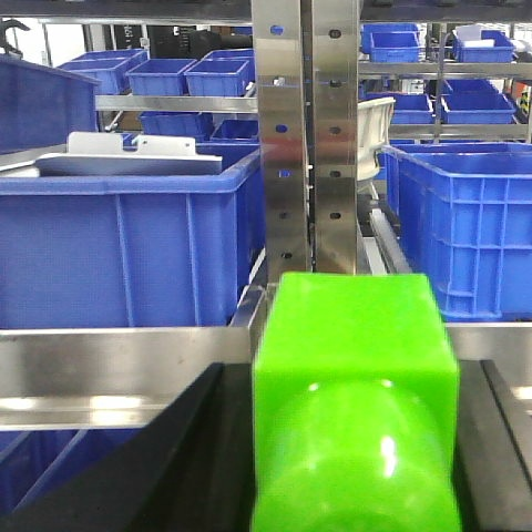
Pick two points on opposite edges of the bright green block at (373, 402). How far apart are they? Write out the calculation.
Physical size ≈ 3.0 cm
Endpoints: (254, 402), (457, 402)
Size in pixels = 457 − 254 = 203 px
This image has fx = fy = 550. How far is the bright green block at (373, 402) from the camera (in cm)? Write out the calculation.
Distance from the camera = focal length × physical size / size in pixels = 550 × 3.0 / 203 = 8.1 cm
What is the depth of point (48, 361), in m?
0.525
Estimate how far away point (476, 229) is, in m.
0.565
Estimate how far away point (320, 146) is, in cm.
60.8
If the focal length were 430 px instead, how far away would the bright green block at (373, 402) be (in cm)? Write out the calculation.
Distance from the camera = focal length × physical size / size in pixels = 430 × 3.0 / 203 = 6.4 cm
